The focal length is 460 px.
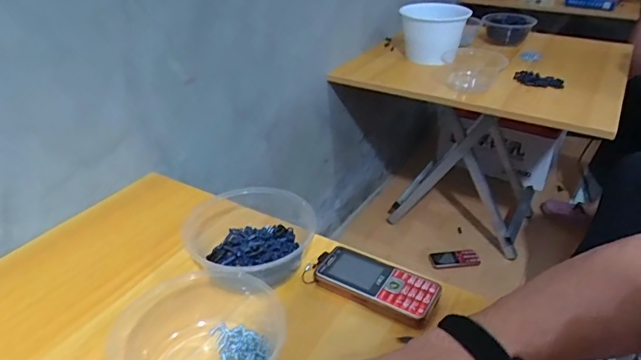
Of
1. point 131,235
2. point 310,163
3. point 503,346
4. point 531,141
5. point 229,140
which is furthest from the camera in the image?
point 531,141

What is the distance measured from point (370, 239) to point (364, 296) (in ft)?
3.43

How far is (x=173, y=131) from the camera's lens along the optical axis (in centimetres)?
74.5

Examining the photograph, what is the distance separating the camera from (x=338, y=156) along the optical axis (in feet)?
4.27

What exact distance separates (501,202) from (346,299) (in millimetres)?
1192

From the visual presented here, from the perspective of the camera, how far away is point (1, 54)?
0.50m

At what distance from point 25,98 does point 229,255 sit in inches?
11.77

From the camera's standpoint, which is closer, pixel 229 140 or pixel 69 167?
pixel 69 167

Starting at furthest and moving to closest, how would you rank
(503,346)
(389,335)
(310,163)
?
1. (310,163)
2. (389,335)
3. (503,346)

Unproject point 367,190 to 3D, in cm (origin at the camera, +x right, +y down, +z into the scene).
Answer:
(15.9, 3.4, 155.4)

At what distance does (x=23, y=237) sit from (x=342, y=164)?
0.89m

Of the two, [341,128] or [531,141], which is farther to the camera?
[531,141]

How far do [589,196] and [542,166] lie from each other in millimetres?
160

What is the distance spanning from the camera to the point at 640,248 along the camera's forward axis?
339 mm

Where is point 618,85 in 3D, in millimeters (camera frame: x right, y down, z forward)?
(650, -206, 1011)

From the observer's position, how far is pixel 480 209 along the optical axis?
148.5 centimetres

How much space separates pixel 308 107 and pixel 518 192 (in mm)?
864

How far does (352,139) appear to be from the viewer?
1338 mm

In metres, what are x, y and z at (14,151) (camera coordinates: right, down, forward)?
(-0.360, -0.034, 0.545)

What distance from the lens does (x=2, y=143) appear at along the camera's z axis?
1.748 ft

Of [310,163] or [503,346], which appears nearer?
[503,346]

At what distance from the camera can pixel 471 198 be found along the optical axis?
1.53 metres

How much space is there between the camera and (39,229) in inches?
23.13
